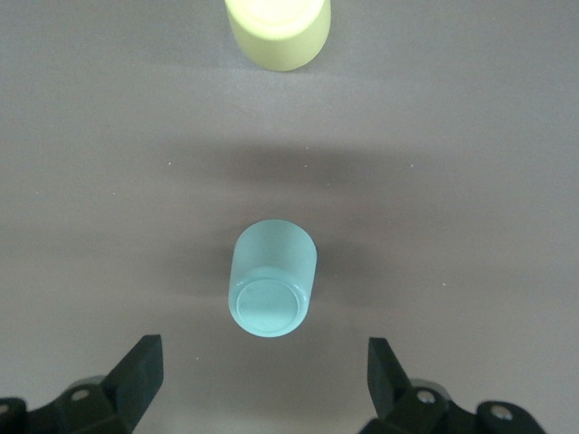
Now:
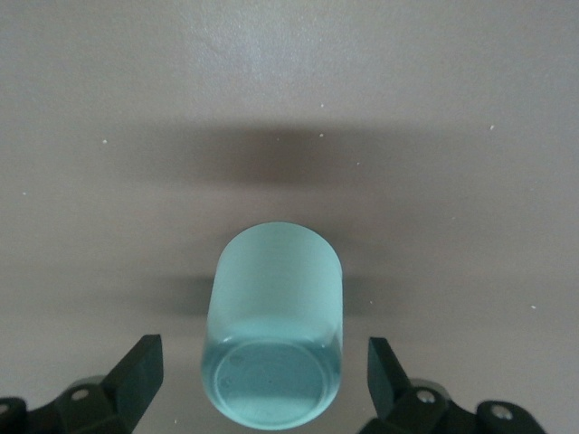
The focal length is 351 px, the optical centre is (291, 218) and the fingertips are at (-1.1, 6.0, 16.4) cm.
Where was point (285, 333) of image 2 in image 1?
[279, 276]
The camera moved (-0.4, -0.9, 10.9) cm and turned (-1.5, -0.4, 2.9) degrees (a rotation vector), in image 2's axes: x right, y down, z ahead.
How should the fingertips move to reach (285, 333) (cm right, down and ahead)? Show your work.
Same point in image 1: (279, 276)
Lens distortion: small
Corrected for the turn = (279, 276) rotated by (1.5, 0.4, -2.9) degrees = (284, 267)
Disparity in y = 267 - 333 = -66 px
Pixels from centre = 267 - 218 = 49 px
Depth = (focal length * move down - pixels from centre * move ahead) / disparity = (351 * (-0.9) - 49 * 10.9) / (-66) = (-315.9 - 534.1) / (-66) = -850 / (-66) = 12.9 cm
Right of the camera = (x - centre x) * depth / focal length = (285 - 291) * 12.9 / 351 = -0.2 cm
Down from the camera = (y - centre y) * depth / focal length = (333 - 218) * 12.9 / 351 = 4.2 cm
Offset = (right, down, depth) - fingertips = (-0.2, 4.2, 12.9) - (-1.1, 6.0, 16.4) = (0.9, -1.8, -3.5) cm
Between the fingers? no
